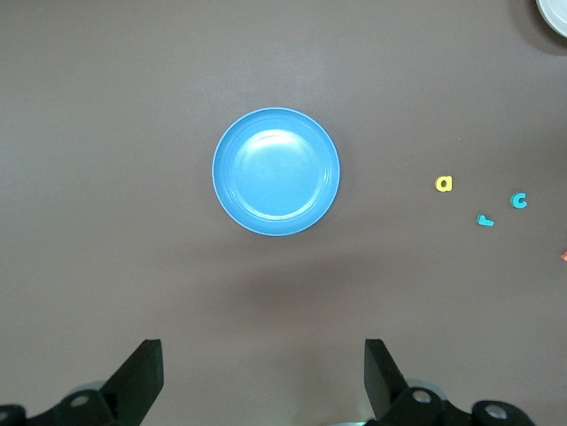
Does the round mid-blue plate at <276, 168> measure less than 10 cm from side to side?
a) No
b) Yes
a
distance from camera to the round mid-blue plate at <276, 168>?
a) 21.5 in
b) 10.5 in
a
